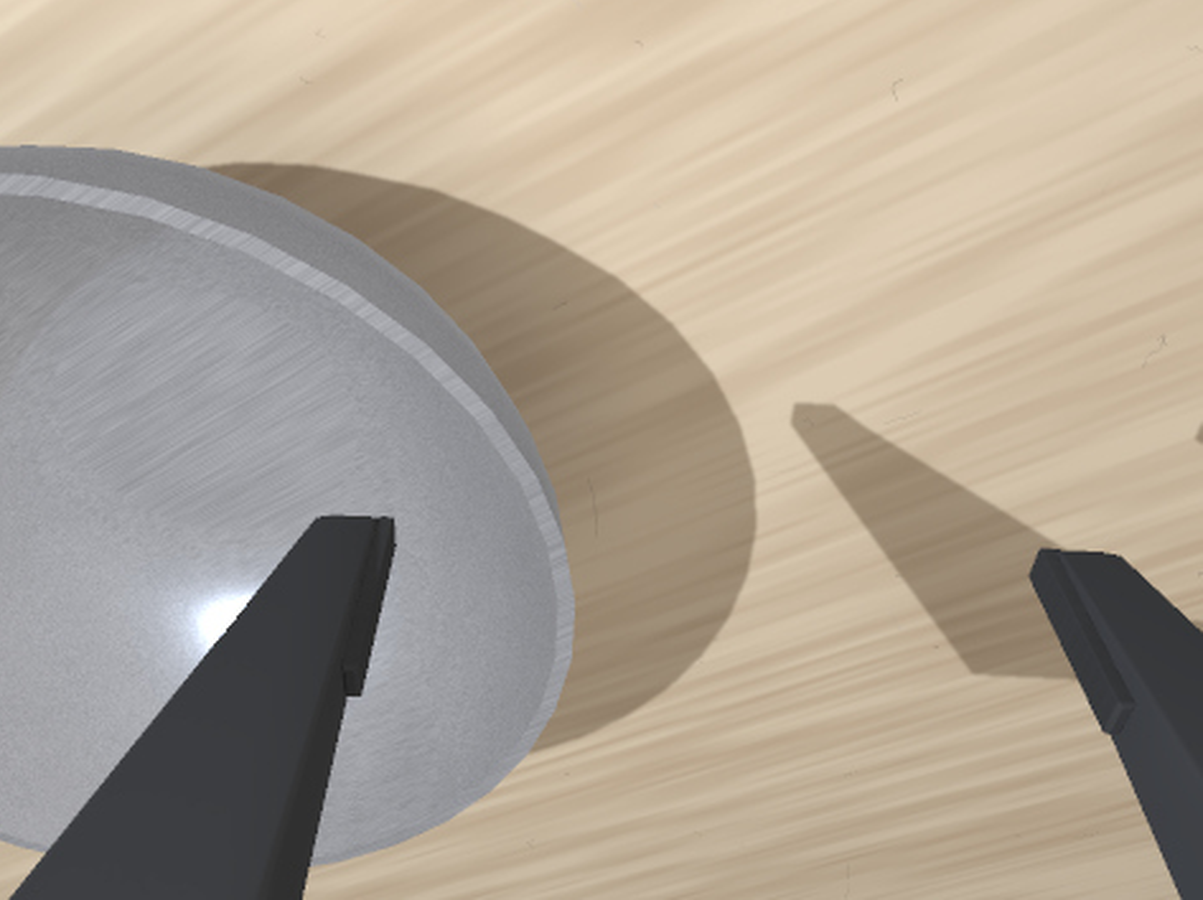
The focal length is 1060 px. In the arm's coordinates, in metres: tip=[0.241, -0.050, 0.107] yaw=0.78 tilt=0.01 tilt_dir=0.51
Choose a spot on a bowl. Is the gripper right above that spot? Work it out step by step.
Bowl: pixel (179, 481)
Spot straight below the gripper: (658, 166)
Offset right in the picture ≈ -0.106 m
Offset up in the picture ≈ -0.081 m
Picture right, in the arm's axes = (cos(yaw), sin(yaw)) = (cos(0.78), sin(0.78)) = (0.711, 0.703)
Picture up, in the arm's axes = (-sin(yaw), cos(yaw)) = (-0.703, 0.711)
Move = offset right · picture right + offset up · picture up = -0.106 · (0.711, 0.703) + (-0.081) · (-0.703, 0.711) = (-0.018, -0.132) m
Target = tip + move = (0.241, -0.050) + (-0.018, -0.132) = (0.223, -0.182) m
Length of the move = √((-0.018)² + (-0.132)²) = 0.133 m
Lined up (within 0.02 m)? 0.133 ≥ 0.02, so no
